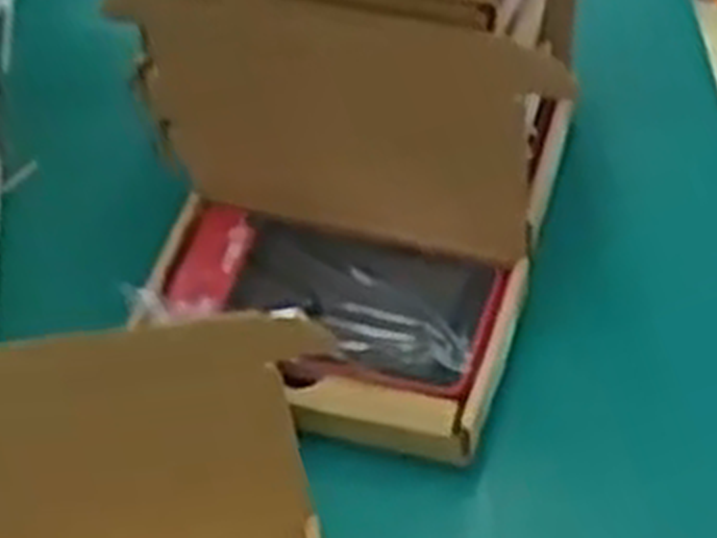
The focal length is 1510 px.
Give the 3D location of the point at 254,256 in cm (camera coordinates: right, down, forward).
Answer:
(-3.9, -0.4, 56.9)

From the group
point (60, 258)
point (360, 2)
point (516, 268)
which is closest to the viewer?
point (360, 2)

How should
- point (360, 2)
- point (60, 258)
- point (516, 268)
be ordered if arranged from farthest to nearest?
point (60, 258) → point (516, 268) → point (360, 2)

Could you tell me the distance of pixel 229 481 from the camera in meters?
0.487

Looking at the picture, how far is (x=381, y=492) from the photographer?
535mm

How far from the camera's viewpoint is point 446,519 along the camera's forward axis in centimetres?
53.1

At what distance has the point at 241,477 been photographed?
489 mm

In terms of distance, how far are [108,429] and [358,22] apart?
15.5 cm

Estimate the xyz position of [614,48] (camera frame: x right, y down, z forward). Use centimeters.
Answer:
(9.9, -8.5, 58.7)

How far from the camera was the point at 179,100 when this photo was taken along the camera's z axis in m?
0.563

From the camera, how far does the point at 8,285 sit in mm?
673

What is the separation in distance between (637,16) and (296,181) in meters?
0.144

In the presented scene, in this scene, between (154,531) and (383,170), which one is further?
(383,170)

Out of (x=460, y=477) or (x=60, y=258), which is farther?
(x=60, y=258)

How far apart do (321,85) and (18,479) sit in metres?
0.170

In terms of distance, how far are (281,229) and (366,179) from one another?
0.124 feet

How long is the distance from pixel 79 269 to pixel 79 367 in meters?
0.259

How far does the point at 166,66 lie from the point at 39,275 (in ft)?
0.549

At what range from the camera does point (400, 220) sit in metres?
0.585

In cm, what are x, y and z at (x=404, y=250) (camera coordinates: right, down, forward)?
(1.7, -0.7, 57.2)

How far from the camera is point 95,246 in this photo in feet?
2.273

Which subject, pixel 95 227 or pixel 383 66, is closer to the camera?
pixel 383 66

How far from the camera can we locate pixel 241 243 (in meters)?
0.573
